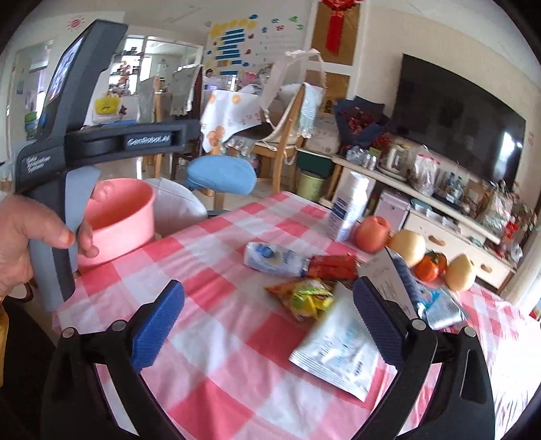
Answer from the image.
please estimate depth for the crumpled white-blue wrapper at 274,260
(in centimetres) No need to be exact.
Roughly 30 cm.

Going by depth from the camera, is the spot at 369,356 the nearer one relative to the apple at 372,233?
Yes

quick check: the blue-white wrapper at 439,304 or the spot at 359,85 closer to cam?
The blue-white wrapper at 439,304, by the look of it.

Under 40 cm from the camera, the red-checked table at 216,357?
Yes

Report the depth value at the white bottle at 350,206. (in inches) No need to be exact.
About 14 in from the camera.

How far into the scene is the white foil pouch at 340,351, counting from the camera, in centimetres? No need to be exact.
Depth: 18 cm.

